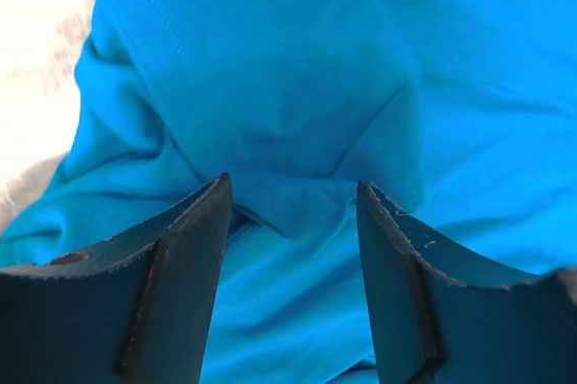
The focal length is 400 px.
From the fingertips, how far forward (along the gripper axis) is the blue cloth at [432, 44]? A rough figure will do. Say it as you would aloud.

Seventy millimetres

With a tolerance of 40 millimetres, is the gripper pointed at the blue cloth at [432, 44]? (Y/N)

N

